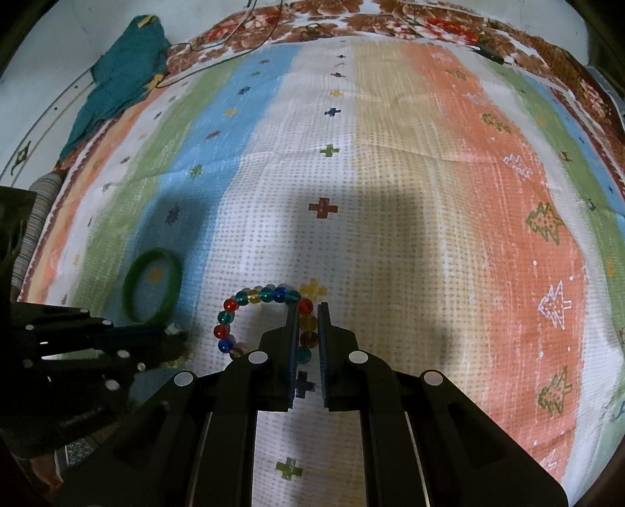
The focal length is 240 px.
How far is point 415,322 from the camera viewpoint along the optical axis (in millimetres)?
124

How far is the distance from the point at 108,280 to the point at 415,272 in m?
0.276

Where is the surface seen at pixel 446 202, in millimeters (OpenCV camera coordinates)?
(96, -38, 150)

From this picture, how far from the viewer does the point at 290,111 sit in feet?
0.751

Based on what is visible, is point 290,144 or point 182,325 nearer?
point 182,325

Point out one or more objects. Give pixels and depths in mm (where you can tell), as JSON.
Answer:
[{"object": "plain green bangle", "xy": [127, 291]}, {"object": "crumpled teal cloth", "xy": [120, 78]}, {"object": "floral sheet", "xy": [390, 19]}, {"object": "striped cloth", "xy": [429, 164], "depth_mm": 166}, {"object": "thin cable", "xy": [223, 61]}]

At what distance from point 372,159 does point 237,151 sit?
12.9 centimetres

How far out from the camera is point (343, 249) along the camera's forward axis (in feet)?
0.492

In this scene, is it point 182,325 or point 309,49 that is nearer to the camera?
point 182,325

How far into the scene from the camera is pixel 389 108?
20.8 cm

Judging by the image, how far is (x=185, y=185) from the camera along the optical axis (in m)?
0.212

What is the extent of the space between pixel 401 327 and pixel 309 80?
1.023 feet

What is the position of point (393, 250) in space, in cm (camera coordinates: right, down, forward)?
(5.1, -0.3, 14.4)

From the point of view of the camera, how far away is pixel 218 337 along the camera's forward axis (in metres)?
0.137

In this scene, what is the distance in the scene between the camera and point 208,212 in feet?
0.612

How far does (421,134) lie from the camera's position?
0.183 metres

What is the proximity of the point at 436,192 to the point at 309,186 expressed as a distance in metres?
0.096

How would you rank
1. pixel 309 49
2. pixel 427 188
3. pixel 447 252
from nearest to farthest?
pixel 447 252, pixel 427 188, pixel 309 49
